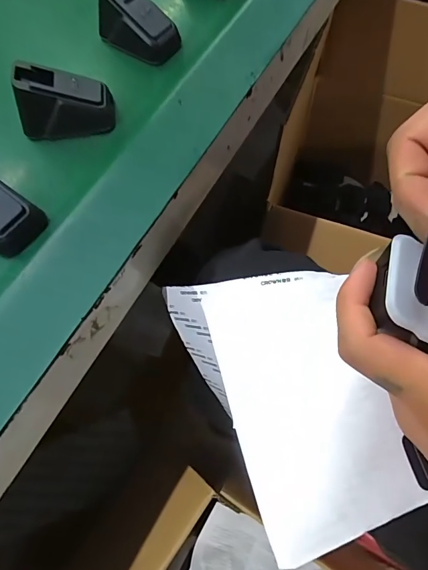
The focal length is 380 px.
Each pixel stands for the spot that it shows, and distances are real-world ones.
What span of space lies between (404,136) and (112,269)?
19.5 cm

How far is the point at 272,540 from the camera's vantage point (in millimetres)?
201

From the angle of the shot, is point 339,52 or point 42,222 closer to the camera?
point 42,222

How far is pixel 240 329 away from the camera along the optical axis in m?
0.254

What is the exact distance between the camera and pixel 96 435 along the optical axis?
3.112ft

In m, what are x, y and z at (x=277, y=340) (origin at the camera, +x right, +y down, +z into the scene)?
(0.045, 0.039, 0.252)

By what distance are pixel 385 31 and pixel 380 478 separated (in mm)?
737

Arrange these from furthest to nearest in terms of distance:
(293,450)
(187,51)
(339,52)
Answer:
(339,52) → (187,51) → (293,450)

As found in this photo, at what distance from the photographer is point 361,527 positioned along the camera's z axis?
0.216 metres

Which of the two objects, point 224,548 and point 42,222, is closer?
point 42,222

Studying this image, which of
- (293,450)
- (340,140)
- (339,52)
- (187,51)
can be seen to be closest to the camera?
(293,450)

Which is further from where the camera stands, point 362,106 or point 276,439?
point 362,106

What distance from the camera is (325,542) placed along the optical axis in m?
0.205

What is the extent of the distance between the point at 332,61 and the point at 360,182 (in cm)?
34.9

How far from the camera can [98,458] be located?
2.967 ft

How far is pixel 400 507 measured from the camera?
0.225m

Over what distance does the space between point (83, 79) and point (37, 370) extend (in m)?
0.222

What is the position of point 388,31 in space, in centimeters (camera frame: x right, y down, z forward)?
(31.2, -44.7, 65.0)

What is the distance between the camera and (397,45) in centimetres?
67.3

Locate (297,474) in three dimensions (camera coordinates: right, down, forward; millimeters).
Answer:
(52, 118, 224)

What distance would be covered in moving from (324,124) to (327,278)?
70.1 cm

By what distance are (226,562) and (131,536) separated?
27.8cm

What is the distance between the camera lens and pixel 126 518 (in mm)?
707
